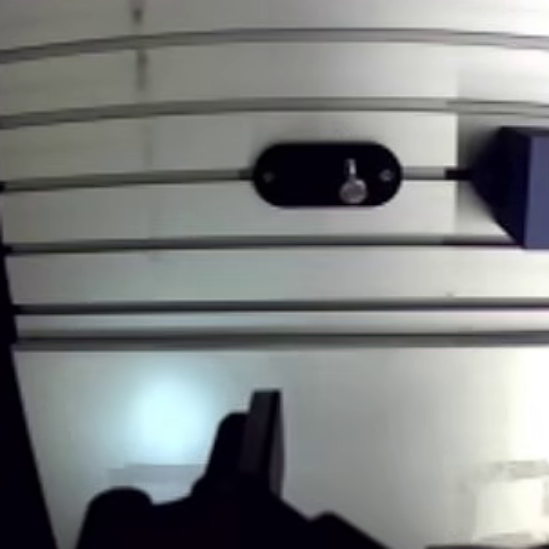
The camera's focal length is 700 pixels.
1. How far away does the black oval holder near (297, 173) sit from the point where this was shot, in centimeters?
About 47.8 centimeters
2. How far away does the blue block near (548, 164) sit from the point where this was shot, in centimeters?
About 42.1 centimeters
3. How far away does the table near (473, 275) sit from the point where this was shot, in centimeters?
About 52.1 centimeters
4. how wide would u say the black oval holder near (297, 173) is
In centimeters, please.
About 4.5 centimeters
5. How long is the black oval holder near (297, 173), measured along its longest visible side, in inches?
About 4.2 inches
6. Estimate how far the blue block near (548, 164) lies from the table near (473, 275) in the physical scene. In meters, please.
About 0.123 meters
